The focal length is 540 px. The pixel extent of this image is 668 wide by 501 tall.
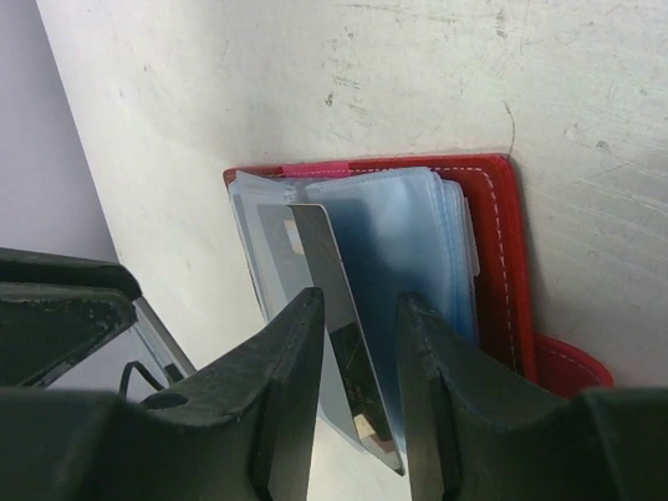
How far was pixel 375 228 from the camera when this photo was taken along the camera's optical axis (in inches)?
5.66

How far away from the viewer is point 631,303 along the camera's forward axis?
9.7 centimetres

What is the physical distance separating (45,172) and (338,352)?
55.6 centimetres

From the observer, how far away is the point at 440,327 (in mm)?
111

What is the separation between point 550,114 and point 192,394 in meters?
0.078

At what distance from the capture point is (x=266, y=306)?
23.1 cm

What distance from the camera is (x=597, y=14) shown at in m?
0.083

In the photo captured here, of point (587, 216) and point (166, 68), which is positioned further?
point (166, 68)

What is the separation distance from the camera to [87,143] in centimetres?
54.1

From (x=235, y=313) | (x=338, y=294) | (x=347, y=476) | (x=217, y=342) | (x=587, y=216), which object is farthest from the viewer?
(x=217, y=342)

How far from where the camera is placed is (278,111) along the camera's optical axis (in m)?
0.187

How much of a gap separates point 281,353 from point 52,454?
0.214 feet

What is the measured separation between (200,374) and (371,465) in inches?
6.39

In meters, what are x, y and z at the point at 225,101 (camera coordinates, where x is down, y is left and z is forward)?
(-0.061, 0.044, 0.221)

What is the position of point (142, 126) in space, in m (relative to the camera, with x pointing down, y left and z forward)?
(-0.078, 0.120, 0.344)

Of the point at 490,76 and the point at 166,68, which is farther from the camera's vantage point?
the point at 166,68

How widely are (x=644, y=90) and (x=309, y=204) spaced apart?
10.2cm

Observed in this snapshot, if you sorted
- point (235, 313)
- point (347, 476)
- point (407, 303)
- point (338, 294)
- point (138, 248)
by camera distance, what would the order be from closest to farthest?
1. point (407, 303)
2. point (338, 294)
3. point (347, 476)
4. point (235, 313)
5. point (138, 248)

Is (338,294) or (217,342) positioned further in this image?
(217,342)

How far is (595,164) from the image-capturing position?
93 mm

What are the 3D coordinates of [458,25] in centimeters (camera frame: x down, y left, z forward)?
(-4.6, -2.6, 10.8)

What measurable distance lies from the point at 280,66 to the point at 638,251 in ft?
0.406

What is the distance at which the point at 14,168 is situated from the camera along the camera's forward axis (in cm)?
59.7
